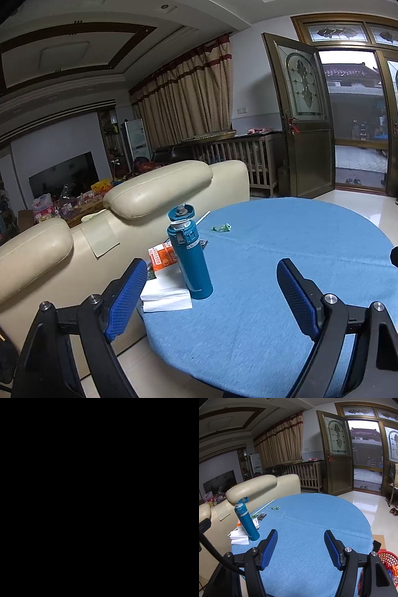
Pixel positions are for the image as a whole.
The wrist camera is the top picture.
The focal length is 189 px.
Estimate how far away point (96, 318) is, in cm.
6.3
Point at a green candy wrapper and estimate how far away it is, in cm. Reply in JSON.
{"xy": [221, 227], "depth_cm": 75.9}
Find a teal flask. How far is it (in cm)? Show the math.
Pixel: (191, 257)
Edge pixels: (176, 255), (203, 249)
Size in the image = √((203 − 176)² + (255 − 249)²) = 28 px
Real size ≈ 6.1 cm
Depth = focal length × real size / size in the image = 189 × 6.1 / 28 = 41.2 cm
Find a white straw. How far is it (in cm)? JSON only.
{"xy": [203, 216], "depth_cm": 88.3}
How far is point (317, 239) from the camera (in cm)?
56.7
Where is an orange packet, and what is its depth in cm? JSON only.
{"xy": [162, 258], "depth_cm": 51.3}
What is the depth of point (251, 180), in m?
2.445
